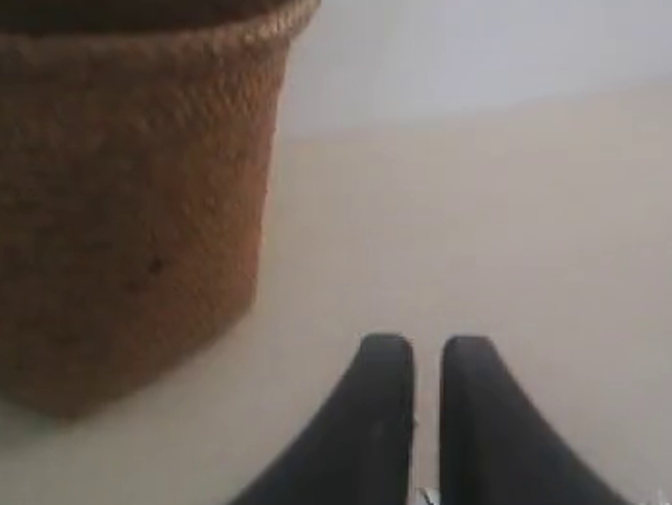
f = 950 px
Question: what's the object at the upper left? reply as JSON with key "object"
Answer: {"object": "brown pot-like container with a rim"}

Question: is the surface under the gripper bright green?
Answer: No, it's pale beige

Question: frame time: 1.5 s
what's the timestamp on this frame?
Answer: 1.5 s

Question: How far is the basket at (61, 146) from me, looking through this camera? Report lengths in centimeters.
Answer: 44.4 centimetres

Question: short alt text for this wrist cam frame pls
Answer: Dark gripper fingers above a pale surface, brown container nearby

